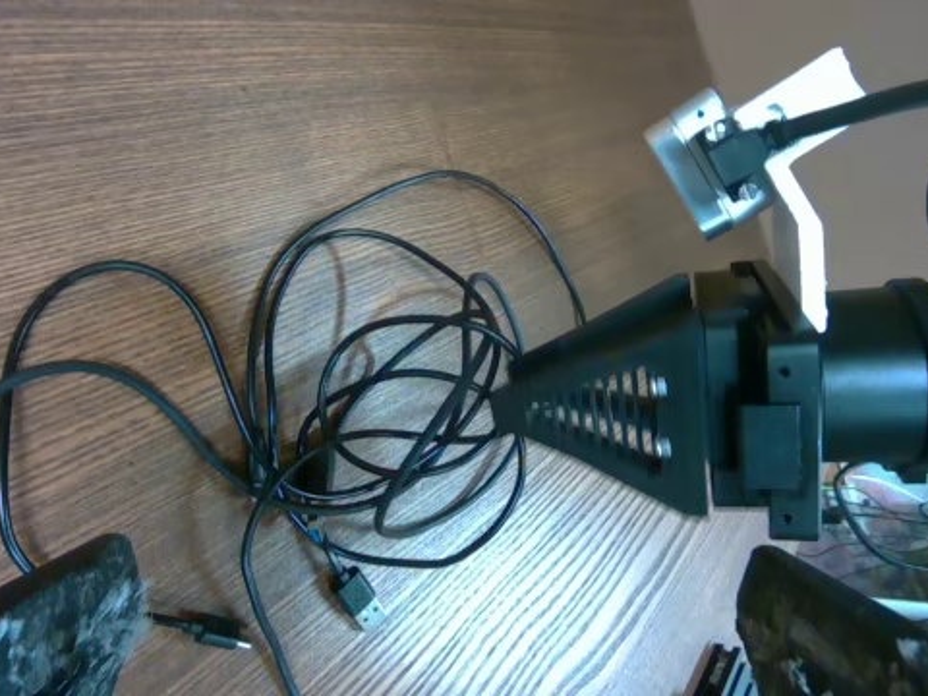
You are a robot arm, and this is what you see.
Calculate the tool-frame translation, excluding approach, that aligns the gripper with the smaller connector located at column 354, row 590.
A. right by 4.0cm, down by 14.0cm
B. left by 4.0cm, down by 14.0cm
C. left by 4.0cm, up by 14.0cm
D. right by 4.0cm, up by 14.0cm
B.
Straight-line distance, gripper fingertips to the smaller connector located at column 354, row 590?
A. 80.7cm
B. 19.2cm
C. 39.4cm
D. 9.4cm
B.
